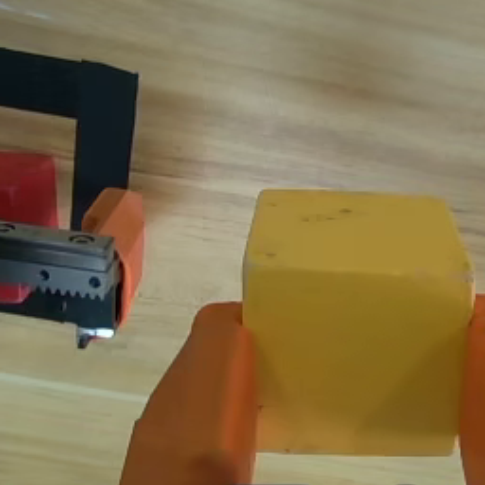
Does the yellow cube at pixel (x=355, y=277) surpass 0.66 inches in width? Yes
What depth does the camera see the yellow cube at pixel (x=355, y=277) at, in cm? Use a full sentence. The camera is separated from the yellow cube at pixel (x=355, y=277) by 12.9 centimeters.
